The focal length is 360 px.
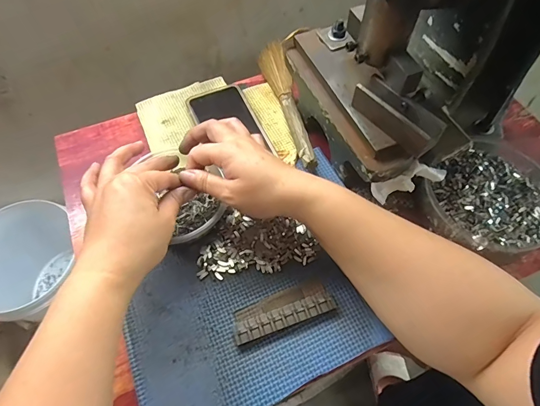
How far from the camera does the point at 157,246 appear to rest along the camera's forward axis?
289mm

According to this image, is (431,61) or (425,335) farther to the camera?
(431,61)

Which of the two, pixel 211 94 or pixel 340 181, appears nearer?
pixel 340 181

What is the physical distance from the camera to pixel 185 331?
342 millimetres

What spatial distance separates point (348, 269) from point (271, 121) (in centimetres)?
23.8

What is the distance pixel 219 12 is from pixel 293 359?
21.17 inches

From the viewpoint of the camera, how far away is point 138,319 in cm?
34.9

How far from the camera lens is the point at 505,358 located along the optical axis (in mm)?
281

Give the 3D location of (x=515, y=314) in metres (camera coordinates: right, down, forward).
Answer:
(0.195, 0.089, 0.285)

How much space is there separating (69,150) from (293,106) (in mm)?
297

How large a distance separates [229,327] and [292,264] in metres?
0.087

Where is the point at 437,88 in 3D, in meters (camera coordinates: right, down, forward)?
(0.188, -0.128, 0.403)

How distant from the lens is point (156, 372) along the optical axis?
1.068 ft

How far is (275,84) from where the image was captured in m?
0.501

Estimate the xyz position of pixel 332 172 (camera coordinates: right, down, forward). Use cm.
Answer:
(7.6, -3.7, 43.5)

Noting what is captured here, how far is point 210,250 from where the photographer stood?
1.238 feet

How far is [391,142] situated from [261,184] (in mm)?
144

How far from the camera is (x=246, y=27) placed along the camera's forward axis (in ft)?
2.044

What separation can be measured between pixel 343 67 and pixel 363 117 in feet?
0.257

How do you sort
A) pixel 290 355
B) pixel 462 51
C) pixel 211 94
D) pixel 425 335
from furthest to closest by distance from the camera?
pixel 211 94 → pixel 462 51 → pixel 290 355 → pixel 425 335

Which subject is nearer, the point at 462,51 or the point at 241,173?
the point at 241,173

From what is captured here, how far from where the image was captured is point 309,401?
97.5 centimetres

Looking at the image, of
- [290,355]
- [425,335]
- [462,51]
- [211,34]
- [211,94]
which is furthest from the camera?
[211,34]
